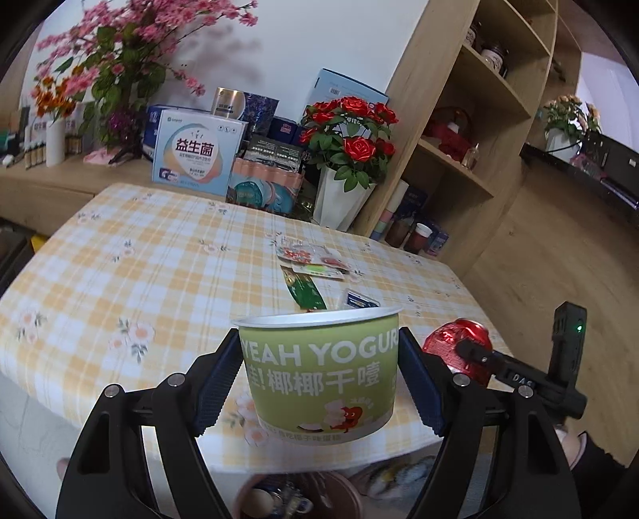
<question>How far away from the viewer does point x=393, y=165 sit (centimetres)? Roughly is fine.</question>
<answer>about 67 cm</answer>
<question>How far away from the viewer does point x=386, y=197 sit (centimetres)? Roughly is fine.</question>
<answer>about 69 cm</answer>
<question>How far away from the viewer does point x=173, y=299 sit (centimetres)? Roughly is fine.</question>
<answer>about 32 cm</answer>
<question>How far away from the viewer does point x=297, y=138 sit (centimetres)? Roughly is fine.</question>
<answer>about 79 cm</answer>
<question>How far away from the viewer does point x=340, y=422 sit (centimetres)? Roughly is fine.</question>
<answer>about 8 cm</answer>
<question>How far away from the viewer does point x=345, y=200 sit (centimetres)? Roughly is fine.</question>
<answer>about 70 cm</answer>
